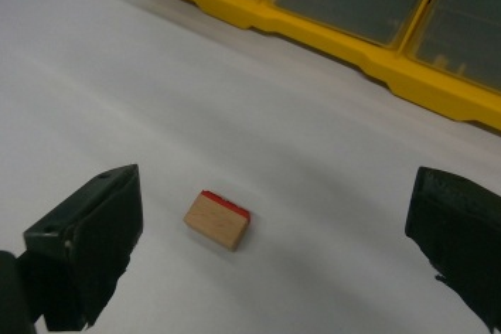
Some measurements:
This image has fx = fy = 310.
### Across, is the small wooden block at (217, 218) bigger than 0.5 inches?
Yes.

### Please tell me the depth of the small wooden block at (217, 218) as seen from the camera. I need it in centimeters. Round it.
Maybe 19 centimeters.

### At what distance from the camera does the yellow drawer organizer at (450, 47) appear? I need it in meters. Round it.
Around 0.20 meters.

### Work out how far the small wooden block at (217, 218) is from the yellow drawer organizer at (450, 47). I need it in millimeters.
I'd say 186 millimeters.

